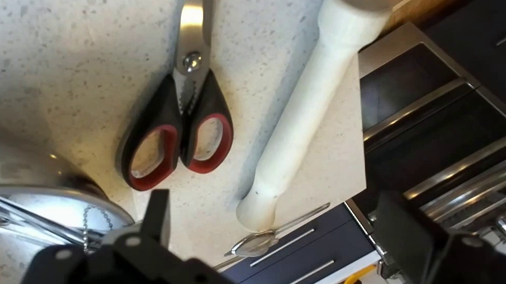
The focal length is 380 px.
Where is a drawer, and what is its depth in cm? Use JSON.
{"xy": [342, 246], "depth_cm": 161.9}
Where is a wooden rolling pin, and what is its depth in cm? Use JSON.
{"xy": [354, 13], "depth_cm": 21.9}
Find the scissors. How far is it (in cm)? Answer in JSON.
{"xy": [187, 103], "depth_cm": 26.7}
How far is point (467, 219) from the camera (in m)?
1.56
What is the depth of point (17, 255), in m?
0.26
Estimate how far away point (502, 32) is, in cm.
167.1
